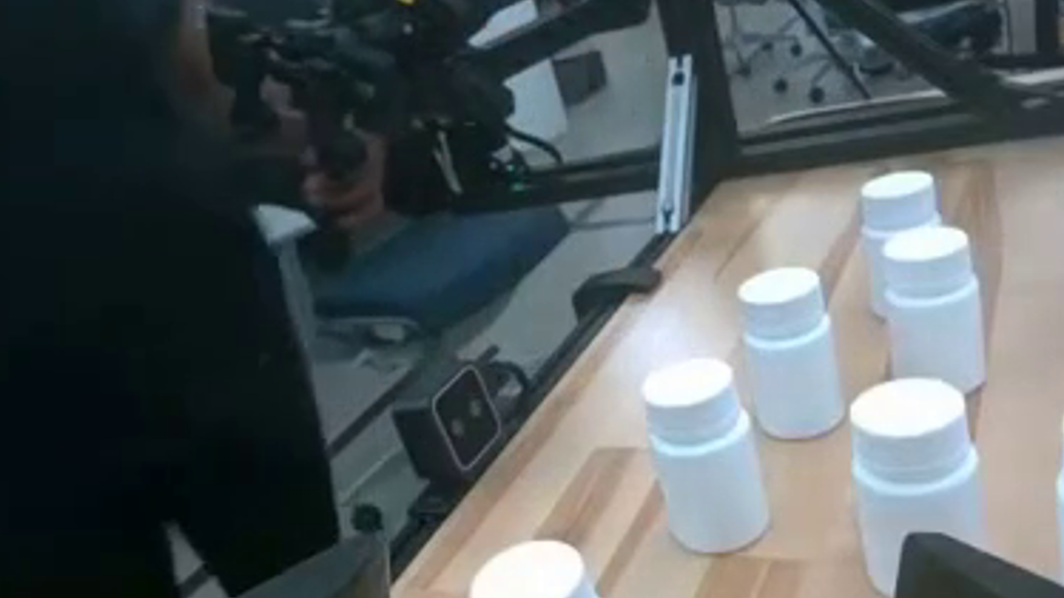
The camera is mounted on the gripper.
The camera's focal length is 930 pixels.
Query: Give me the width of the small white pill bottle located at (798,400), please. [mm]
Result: Close to 37mm.
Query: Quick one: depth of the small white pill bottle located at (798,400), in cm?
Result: It's about 41.3cm away.
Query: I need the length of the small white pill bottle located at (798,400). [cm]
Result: 7.7cm.
